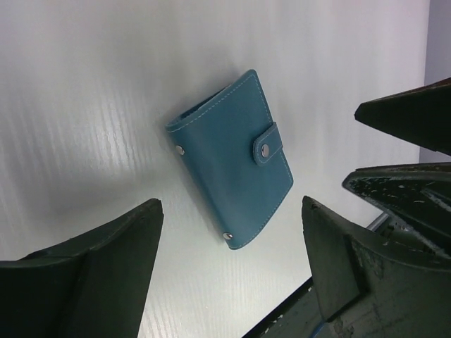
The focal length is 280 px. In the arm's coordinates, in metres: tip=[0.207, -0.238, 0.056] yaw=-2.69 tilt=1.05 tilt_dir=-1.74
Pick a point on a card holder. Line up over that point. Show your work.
Card holder: pixel (232, 160)
Going straight down, the gripper lands at: (184, 195)
Gap right in the picture ≈ 0.025 m
Gap up in the picture ≈ 0.022 m
Picture right, in the arm's axes = (cos(yaw), sin(yaw)) = (cos(-2.69), sin(-2.69)) = (-0.900, -0.436)
Picture up, in the arm's axes = (-sin(yaw), cos(yaw)) = (0.436, -0.900)
Move = gap right · picture right + gap up · picture up = 0.025 · (-0.900, -0.436) + 0.022 · (0.436, -0.900) = (-0.013, -0.031) m
New position = tip + move = (0.207, -0.238) + (-0.013, -0.031) = (0.194, -0.269) m
Distance to move = √((-0.013)² + (-0.031)²) = 0.034 m
Lined up before moving (within 0.02 m)? 0.034 ≥ 0.02, so no
